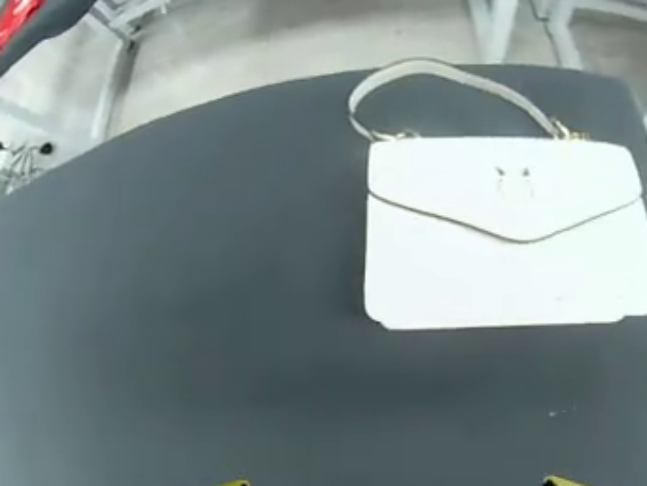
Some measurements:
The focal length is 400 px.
> What's the distance from my viewpoint to the white bag at (511, 229)?
The white bag at (511, 229) sits about 22.6 cm away.
> The surface at (99, 348) is how far from the camera?
It's roughly 37.8 cm from the lens.
> which one closer to camera, the surface at (324, 61) or the surface at (513, 428)?
It's the surface at (513, 428).
> Depth of the surface at (294, 437) from the viewer?
30.0 cm from the camera.
> What distance separates the surface at (621, 439) from the camera?
It's about 22.4 cm away.
> Check: the surface at (415, 25) nearer than 250 cm to camera? True or false?
true
> Would the surface at (543, 89) be more than 20 cm from the camera in this shot? True or false?
true
